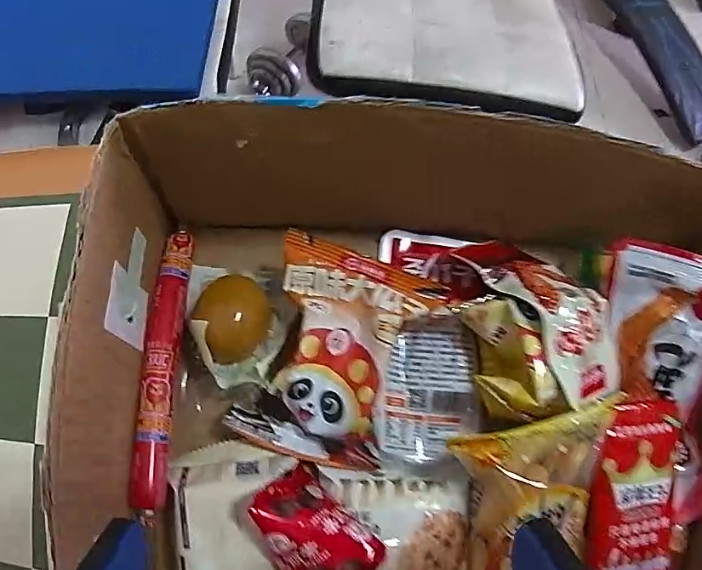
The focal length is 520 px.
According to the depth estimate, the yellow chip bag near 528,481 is 21 cm from the camera.
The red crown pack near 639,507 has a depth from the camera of 22 cm.
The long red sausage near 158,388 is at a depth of 22 cm.
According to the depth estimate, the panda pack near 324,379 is 23 cm from the camera.
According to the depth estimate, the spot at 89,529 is 16 cm from the camera.
